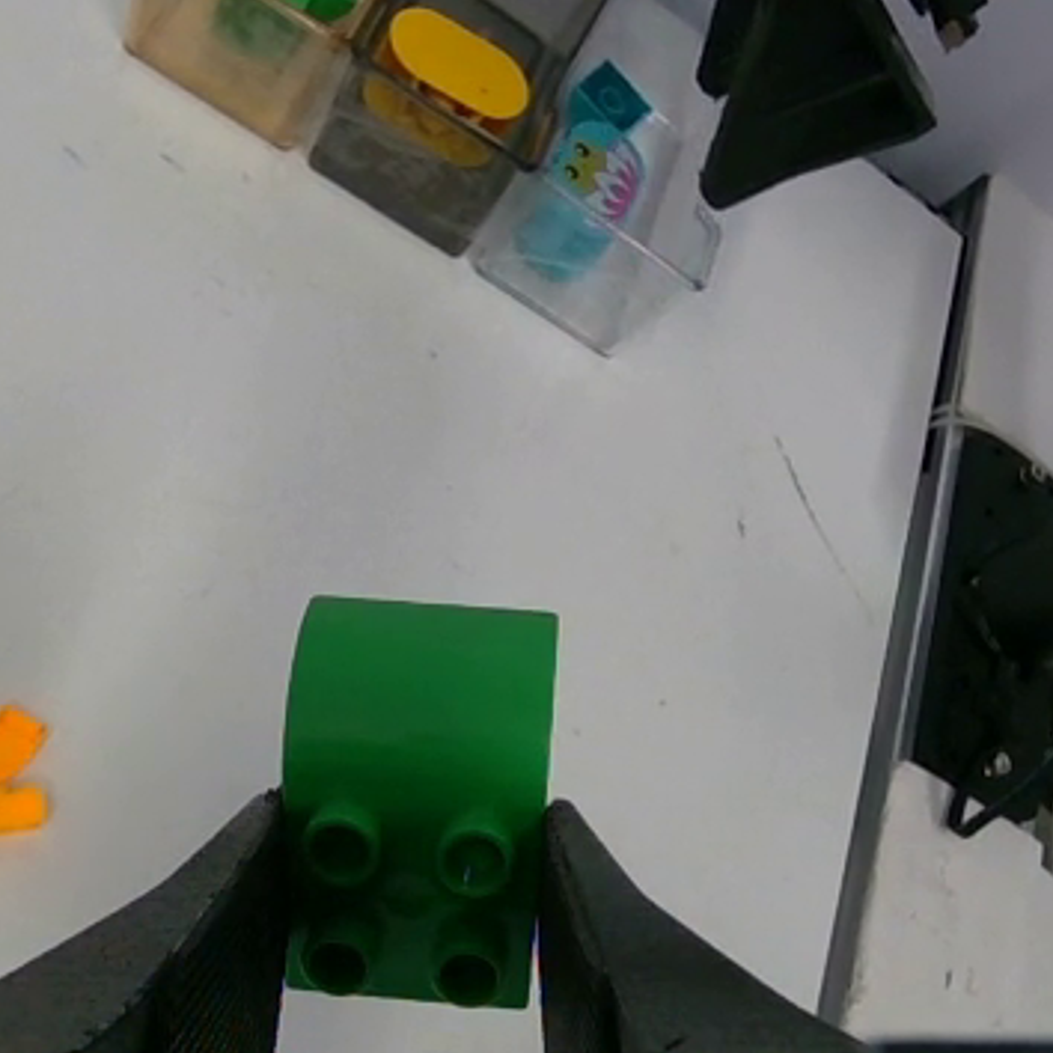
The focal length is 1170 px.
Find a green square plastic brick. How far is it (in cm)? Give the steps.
Pixel: (420, 718)
Edge pixels: (394, 997), (428, 606)
Span in pixels = √((428 - 394)² + (997 - 606)²) = 392 px
Real span ≈ 4.9 cm
Distance = focal length × real span / span in pixels = 1170 × 4.9 / 392 = 14.6 cm
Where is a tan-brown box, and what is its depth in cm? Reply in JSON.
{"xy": [212, 22], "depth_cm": 42.3}
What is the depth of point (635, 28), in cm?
57.6
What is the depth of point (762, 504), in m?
0.529
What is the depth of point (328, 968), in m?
0.144
